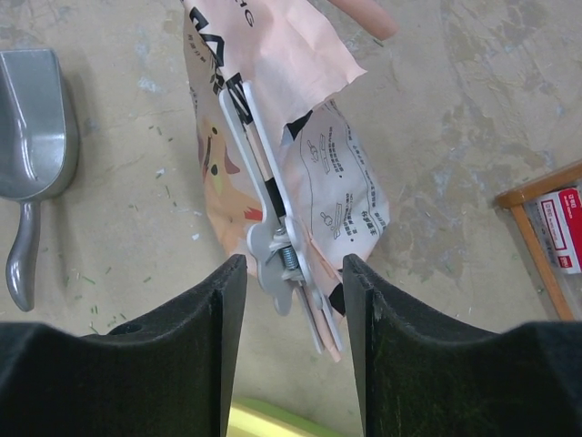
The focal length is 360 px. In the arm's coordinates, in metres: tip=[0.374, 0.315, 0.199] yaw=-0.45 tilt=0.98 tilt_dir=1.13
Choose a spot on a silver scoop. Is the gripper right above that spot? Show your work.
Silver scoop: pixel (39, 136)
Going straight down, the gripper lands at: (295, 260)
Gap right in the picture ≈ -0.248 m
Gap up in the picture ≈ 0.118 m
Picture right, in the arm's axes = (cos(yaw), sin(yaw)) = (cos(-0.45), sin(-0.45)) = (0.900, -0.435)
Picture up, in the arm's axes = (-sin(yaw), cos(yaw)) = (0.435, 0.900)
Move = gap right × picture right + gap up × picture up = -0.248 × (0.900, -0.435) + 0.118 × (0.435, 0.900) = (-0.172, 0.214) m
Target = tip + move = (0.374, 0.315) + (-0.172, 0.214) = (0.202, 0.529) m
Distance to move = √((-0.172)² + 0.214²) = 0.275 m
Lined up (within 0.02 m)? 0.275 ≥ 0.02, so no
